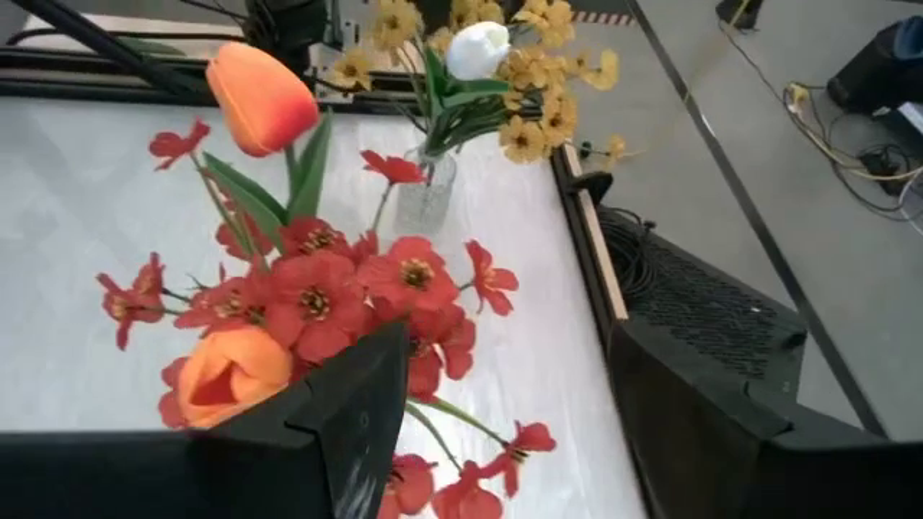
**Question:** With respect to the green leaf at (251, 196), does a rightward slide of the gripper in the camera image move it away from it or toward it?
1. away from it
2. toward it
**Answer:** 1. away from it

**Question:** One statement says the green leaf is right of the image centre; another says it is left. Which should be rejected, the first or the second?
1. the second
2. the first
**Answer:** 2. the first

